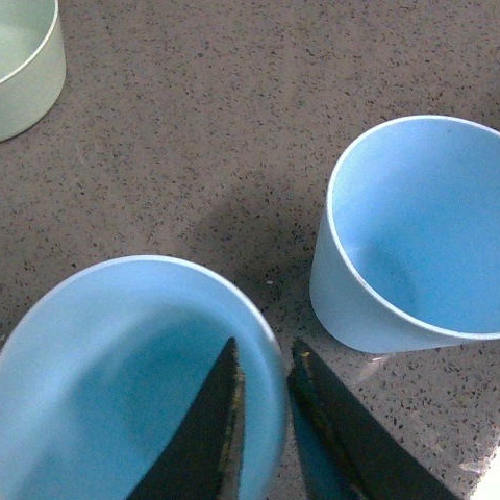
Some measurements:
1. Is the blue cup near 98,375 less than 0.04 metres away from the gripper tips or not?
No
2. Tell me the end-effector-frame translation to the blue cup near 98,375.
Left by 0.051 metres, then down by 0.039 metres, then forward by 0.027 metres
